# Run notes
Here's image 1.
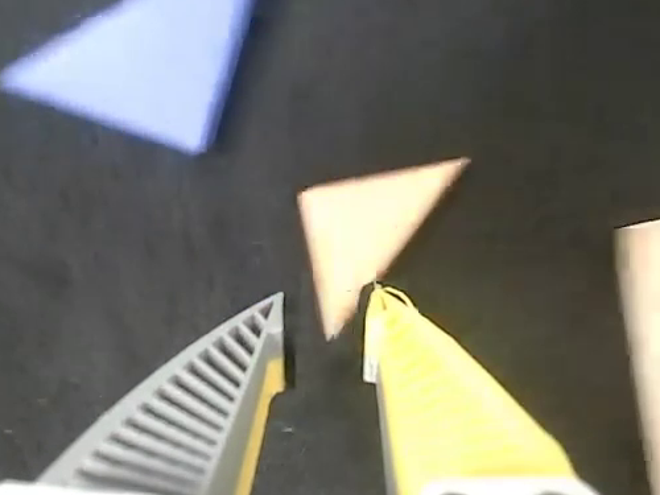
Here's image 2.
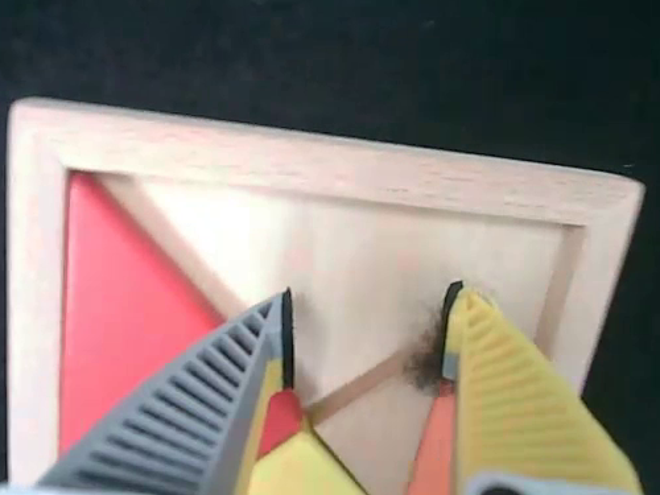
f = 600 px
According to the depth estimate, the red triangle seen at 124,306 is 117 mm from the camera.
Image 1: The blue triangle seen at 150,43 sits 138 mm from the camera.
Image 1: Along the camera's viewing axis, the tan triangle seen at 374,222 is 143 mm out.
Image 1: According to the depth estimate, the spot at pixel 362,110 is 138 mm from the camera.
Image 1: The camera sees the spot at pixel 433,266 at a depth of 145 mm.
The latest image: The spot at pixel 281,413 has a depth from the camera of 128 mm.
